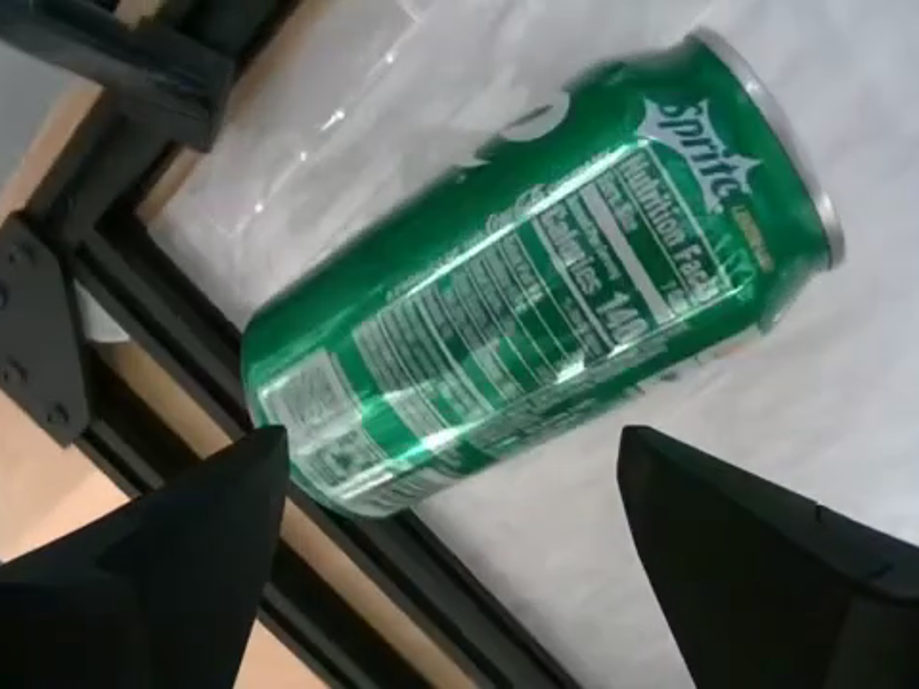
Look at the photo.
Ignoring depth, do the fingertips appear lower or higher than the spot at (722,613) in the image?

Higher.

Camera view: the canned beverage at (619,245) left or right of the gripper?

Right.

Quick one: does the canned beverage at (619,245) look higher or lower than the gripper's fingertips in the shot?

Higher.

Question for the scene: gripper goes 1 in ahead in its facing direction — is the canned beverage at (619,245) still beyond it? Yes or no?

No.

